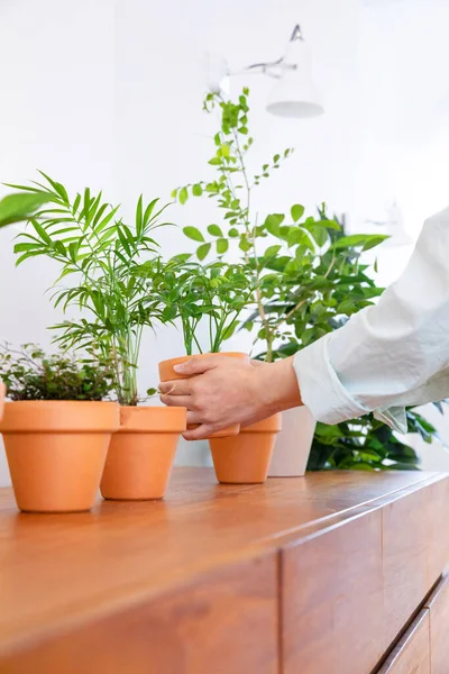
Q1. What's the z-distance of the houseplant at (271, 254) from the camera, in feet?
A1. 6.1 ft

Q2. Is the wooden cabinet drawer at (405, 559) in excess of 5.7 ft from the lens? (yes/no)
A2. no

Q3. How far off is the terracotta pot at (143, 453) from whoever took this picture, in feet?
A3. 4.3 ft

